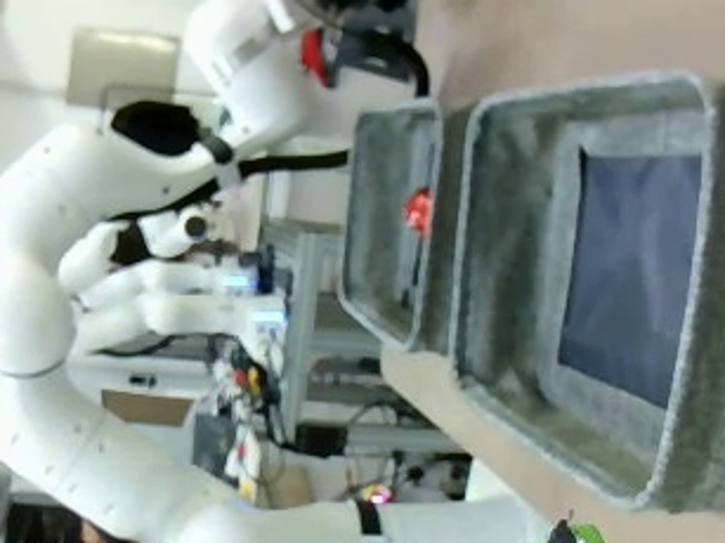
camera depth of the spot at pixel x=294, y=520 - 88.7 cm
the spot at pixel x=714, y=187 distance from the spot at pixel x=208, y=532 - 62.2 cm
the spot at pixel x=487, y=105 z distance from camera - 61.6 cm
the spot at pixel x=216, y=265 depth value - 253.5 cm
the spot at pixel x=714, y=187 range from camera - 37.7 cm
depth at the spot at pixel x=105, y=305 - 242.0 cm
